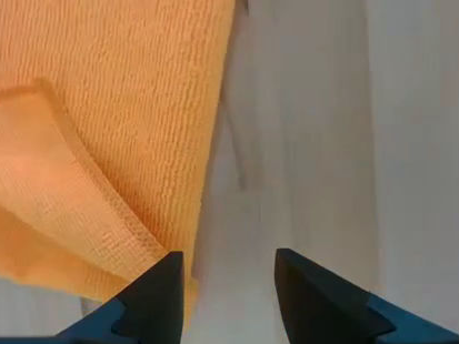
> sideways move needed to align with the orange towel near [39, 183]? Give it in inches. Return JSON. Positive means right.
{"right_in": -2.7}
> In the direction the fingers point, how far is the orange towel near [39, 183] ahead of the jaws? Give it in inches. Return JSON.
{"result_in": 1.3}
